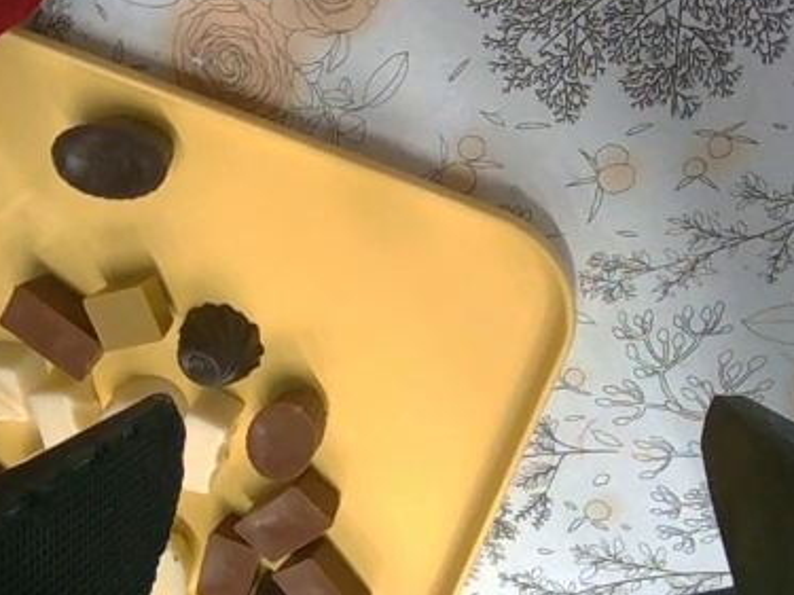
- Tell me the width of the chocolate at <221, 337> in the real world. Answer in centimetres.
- about 2.7 cm
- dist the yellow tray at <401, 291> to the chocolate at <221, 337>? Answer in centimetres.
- about 6.4 cm
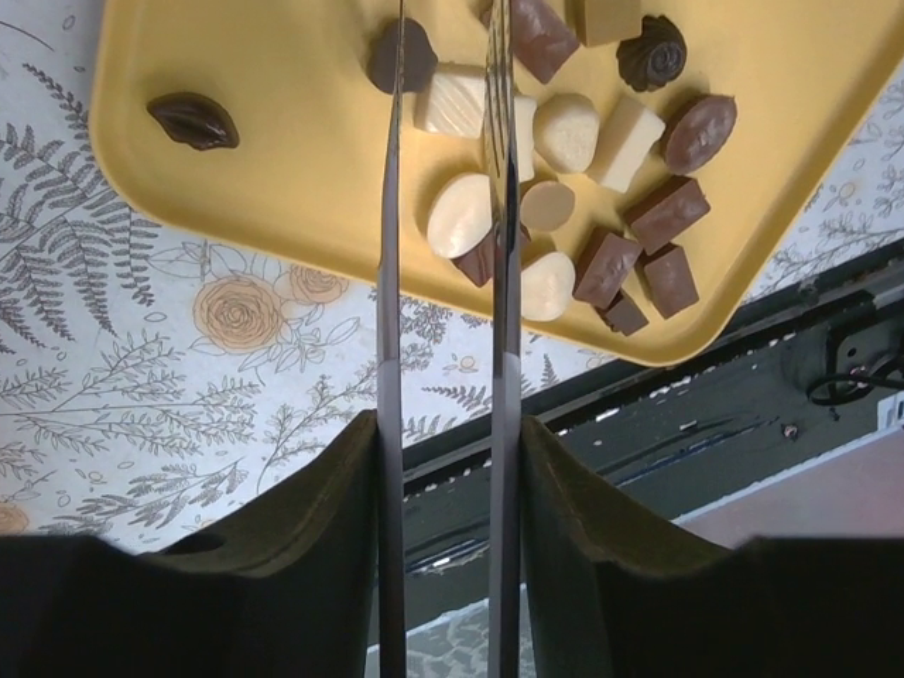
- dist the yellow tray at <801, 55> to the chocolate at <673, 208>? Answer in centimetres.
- about 8.8 cm
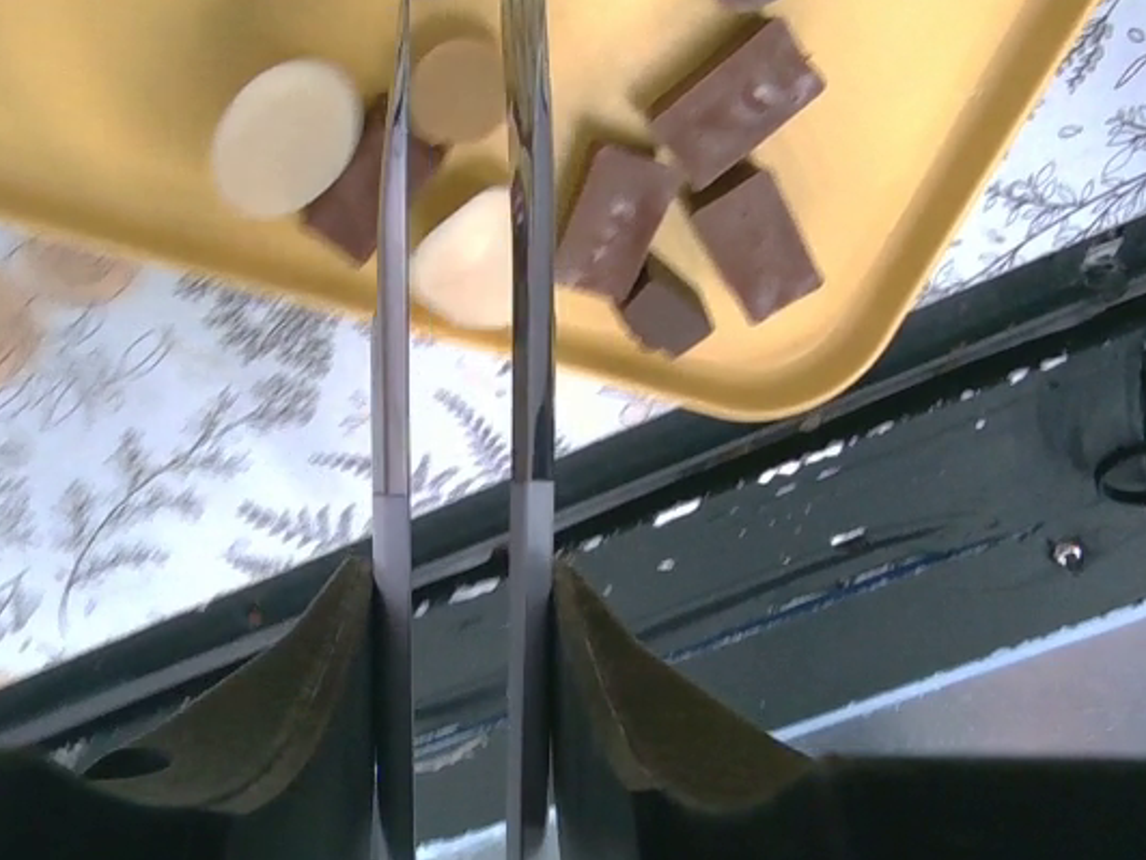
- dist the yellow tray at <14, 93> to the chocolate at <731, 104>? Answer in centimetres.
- about 16.4 cm
